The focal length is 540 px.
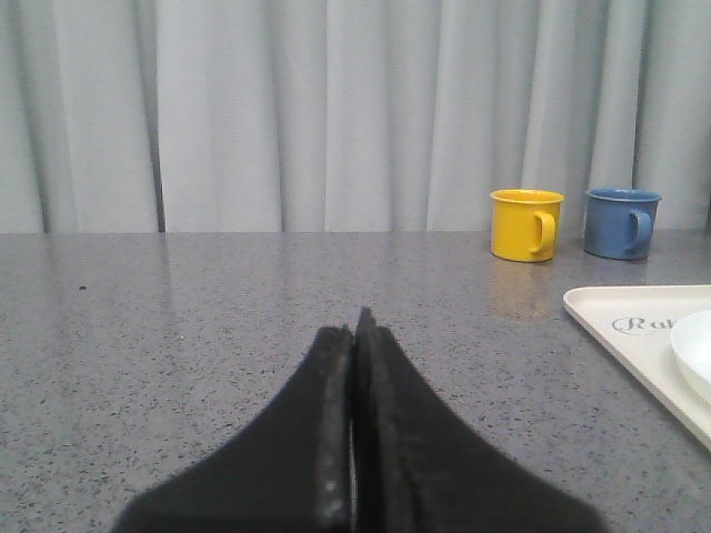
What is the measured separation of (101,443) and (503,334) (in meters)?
0.28

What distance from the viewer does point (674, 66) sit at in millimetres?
681

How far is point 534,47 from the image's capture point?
0.67m

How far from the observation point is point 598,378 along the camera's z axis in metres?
0.35

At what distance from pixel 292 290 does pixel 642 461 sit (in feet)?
1.04

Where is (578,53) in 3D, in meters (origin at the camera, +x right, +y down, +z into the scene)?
(0.271, -0.230, 0.670)

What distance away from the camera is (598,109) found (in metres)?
0.70

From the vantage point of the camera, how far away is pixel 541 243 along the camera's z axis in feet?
1.87

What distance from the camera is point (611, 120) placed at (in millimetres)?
688

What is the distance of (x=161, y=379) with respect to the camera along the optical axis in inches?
13.74

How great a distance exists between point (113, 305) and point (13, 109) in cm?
35.8

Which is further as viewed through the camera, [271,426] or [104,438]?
[104,438]

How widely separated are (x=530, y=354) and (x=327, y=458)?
33.9 centimetres

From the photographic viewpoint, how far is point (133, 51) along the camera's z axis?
667mm

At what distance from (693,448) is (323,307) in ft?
0.92

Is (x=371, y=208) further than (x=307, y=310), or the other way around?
(x=371, y=208)

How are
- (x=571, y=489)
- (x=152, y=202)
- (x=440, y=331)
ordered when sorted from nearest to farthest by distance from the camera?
(x=571, y=489)
(x=440, y=331)
(x=152, y=202)

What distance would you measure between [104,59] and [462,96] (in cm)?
43.4

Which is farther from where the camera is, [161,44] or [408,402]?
[161,44]

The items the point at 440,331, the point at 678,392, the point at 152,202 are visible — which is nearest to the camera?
the point at 678,392

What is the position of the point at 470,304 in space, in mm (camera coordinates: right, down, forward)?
(98, 54, 470)

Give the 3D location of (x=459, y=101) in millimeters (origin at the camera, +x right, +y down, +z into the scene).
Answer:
(127, -173, 673)

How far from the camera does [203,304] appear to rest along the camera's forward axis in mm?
475
